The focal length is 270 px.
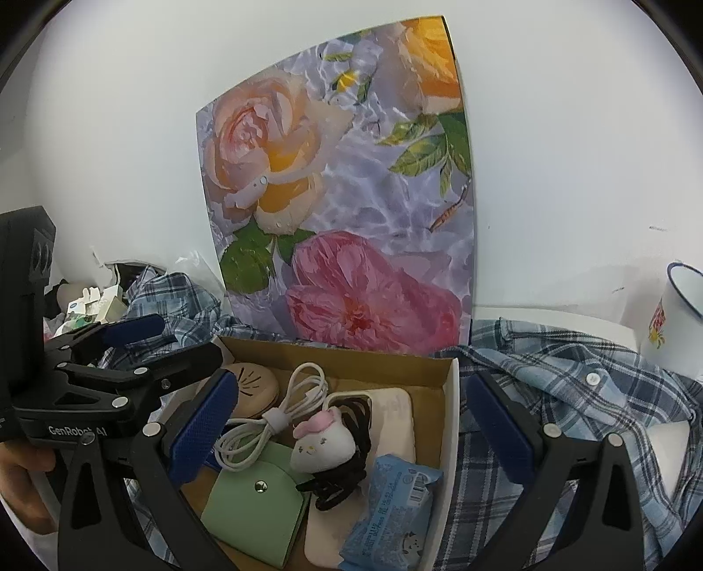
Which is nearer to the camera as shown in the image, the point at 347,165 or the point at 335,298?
the point at 347,165

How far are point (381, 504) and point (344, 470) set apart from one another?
0.108 ft

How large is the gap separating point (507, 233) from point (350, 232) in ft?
0.500

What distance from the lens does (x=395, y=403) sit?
19.4 centimetres

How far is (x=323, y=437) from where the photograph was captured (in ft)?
0.460

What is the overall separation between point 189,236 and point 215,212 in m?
0.129

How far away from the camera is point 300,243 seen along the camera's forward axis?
246mm

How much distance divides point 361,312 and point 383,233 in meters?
0.077

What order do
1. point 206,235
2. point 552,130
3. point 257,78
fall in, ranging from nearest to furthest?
point 552,130 → point 257,78 → point 206,235

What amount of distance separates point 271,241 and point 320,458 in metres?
0.204

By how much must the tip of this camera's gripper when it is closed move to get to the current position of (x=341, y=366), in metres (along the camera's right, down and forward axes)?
(-0.008, 0.025, 0.095)

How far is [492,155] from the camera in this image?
0.195 m

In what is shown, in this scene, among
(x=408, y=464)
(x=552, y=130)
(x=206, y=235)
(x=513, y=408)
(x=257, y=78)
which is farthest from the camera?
(x=206, y=235)

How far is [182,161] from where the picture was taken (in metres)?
0.296

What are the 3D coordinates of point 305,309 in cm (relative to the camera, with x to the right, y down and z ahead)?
(-4.6, 1.6, 27.7)

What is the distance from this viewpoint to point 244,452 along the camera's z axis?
0.169 meters

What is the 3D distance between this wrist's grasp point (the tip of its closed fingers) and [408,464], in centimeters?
7.0

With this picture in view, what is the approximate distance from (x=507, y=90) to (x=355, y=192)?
169 millimetres

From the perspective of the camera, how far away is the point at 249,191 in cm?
24.7

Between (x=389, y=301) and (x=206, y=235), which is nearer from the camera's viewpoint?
(x=389, y=301)

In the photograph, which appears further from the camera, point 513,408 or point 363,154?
point 363,154

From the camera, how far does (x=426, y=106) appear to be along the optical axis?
15.0 centimetres

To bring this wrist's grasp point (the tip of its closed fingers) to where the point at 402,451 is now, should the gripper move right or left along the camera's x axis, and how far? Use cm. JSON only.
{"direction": "right", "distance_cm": 3.5}

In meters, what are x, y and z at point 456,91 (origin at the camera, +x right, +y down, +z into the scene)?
(0.073, -0.139, 0.136)

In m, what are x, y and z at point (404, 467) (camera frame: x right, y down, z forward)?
(0.031, 0.098, 0.129)

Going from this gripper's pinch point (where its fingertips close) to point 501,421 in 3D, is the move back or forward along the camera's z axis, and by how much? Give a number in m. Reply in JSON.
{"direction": "back", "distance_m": 0.057}

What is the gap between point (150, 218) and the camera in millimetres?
390
